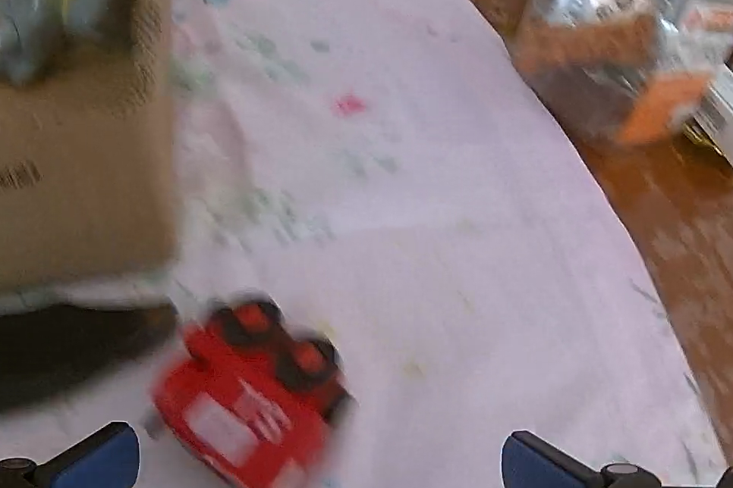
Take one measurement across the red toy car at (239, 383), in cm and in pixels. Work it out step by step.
Real span ≈ 4.8 cm
Opposite edges: (185, 345), (324, 443)
Span in the image = sqrt((324 - 185)^2 + (443 - 345)^2) = 170 px
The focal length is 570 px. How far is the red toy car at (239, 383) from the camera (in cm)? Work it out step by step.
Distance from the camera = focal length * real span / span in the image = 570 * 4.8 / 170 = 16.1 cm
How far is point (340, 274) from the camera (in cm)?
21.0
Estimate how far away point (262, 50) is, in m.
0.285
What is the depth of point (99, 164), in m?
0.149
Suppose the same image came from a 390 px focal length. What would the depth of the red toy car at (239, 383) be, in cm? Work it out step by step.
Distance from the camera = focal length * real span / span in the image = 390 * 4.8 / 170 = 11.0 cm
